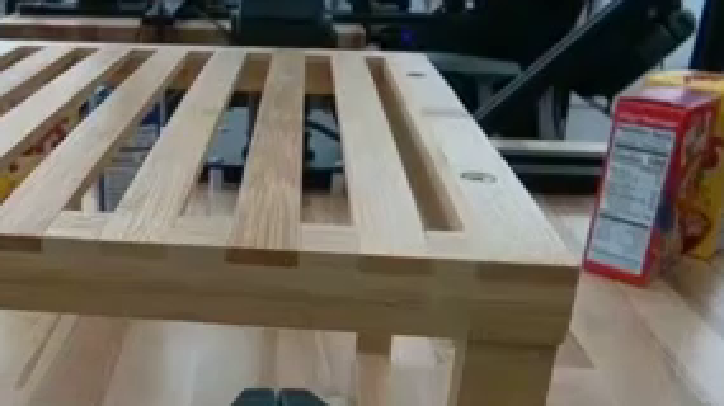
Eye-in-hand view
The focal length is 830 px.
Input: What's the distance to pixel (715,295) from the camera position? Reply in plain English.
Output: Its depth is about 59.7 cm.
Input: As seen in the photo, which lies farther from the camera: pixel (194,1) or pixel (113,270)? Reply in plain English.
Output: Pixel (194,1), by depth.
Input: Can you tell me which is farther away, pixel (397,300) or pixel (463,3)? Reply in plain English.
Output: I'd go with pixel (463,3).
